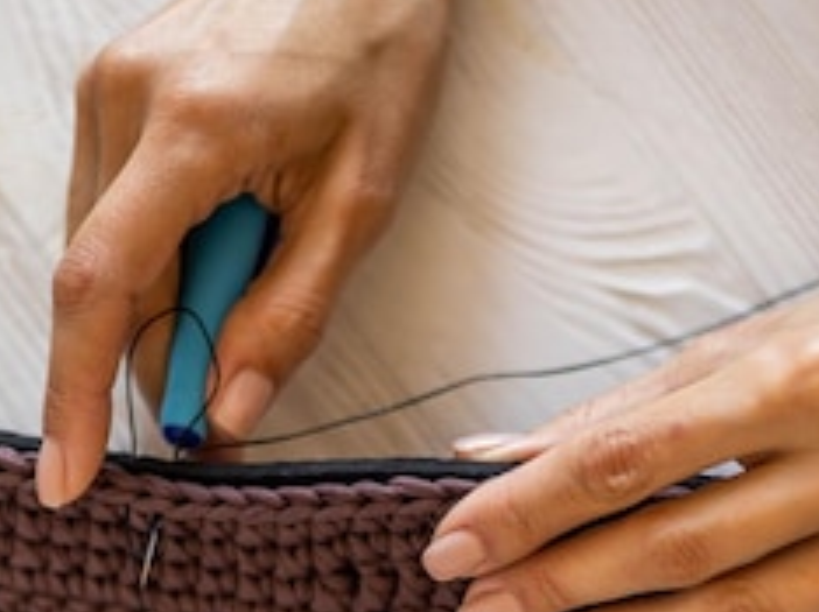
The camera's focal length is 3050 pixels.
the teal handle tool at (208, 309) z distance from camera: 24.5 in
